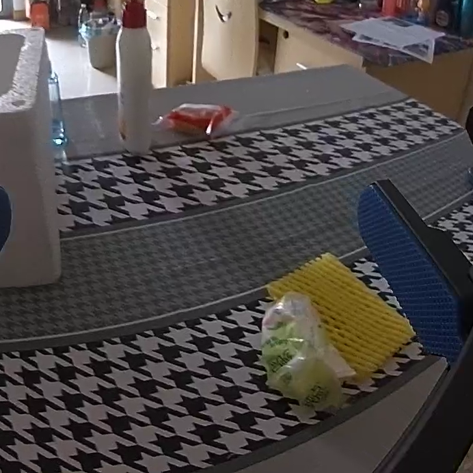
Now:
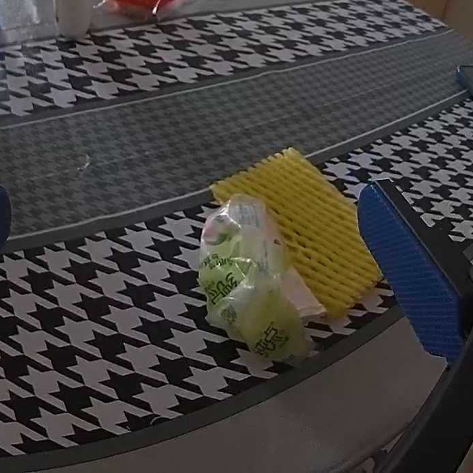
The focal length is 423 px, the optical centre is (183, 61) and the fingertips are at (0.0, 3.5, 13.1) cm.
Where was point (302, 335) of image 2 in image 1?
[338, 391]
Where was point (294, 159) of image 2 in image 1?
[331, 262]
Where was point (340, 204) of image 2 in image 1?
[367, 295]
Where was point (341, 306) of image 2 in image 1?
[367, 371]
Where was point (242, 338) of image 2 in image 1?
[294, 395]
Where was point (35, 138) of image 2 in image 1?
[117, 246]
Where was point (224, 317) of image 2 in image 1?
[282, 380]
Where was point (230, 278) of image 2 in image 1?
[286, 353]
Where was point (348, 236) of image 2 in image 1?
[373, 319]
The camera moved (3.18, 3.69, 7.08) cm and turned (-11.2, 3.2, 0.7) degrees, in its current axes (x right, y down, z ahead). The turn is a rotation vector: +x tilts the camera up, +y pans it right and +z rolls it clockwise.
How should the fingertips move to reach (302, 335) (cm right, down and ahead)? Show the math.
In image 1: (338, 391)
Lens distortion: too large to triangulate
Estimated depth: about 14.8 cm
Right of the camera: about 5.1 cm
Down from the camera: about 11.7 cm
Offset = (right, down, depth) - fingertips = (5.1, 11.7, 14.8) - (0.0, 3.5, 13.1) = (5.1, 8.2, 1.7) cm
If I closed now, would that point be between the fingertips? no
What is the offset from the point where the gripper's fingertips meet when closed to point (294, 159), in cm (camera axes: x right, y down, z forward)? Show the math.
In image 1: (331, 262)
Lens distortion: too large to triangulate
Estimated depth: about 26.8 cm
Right of the camera: about 7.4 cm
Down from the camera: about 6.5 cm
Offset = (right, down, depth) - fingertips = (7.4, 6.5, 26.8) - (0.0, 3.5, 13.1) = (7.4, 3.0, 13.7) cm
If I closed now, would that point be between the fingertips? no
